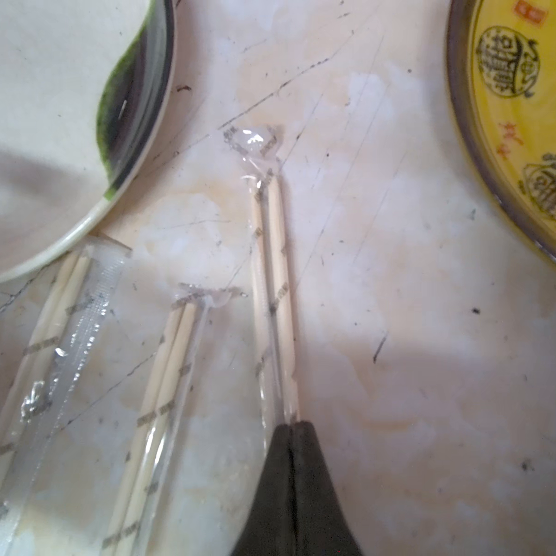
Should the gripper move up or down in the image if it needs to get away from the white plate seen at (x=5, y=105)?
down

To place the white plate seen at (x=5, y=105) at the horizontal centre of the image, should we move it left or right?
right

